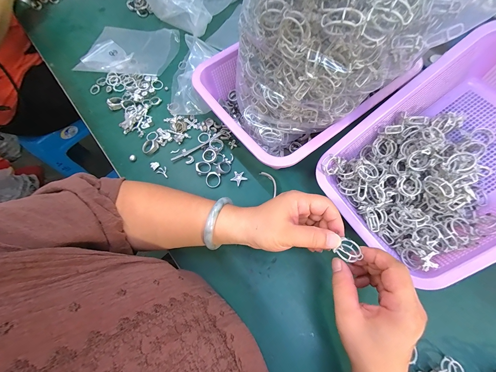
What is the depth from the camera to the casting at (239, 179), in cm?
35.8
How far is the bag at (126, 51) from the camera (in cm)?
47.5
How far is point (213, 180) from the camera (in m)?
0.352
